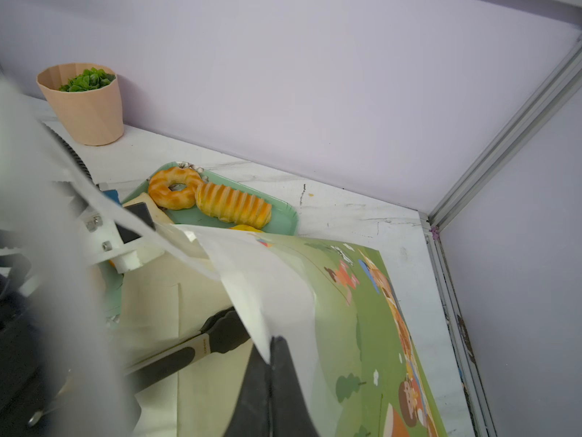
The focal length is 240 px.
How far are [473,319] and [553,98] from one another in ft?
1.198

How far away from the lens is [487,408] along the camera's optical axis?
0.411m

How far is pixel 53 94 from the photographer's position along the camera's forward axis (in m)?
0.402

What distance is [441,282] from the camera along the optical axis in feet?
1.683

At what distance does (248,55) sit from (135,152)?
318 mm

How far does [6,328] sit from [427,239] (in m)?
0.649

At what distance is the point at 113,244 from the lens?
16.5 cm

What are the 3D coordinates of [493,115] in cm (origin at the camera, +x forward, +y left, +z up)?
(48.1, -36.4, 17.7)

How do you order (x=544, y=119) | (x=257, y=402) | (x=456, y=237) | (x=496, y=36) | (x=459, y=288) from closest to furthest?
1. (x=257, y=402)
2. (x=496, y=36)
3. (x=544, y=119)
4. (x=459, y=288)
5. (x=456, y=237)

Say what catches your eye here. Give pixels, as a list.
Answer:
- ring donut [174, 188]

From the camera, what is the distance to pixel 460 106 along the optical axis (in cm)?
47.8

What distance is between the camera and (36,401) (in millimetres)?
110

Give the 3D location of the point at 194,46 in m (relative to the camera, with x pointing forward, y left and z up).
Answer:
(0.468, 0.197, 0.326)

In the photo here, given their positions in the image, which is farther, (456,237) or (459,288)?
(456,237)

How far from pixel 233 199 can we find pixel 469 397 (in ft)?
1.511

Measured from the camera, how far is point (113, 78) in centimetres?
47.2

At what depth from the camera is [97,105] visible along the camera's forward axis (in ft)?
1.450

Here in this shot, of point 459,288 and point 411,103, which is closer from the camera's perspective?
point 411,103
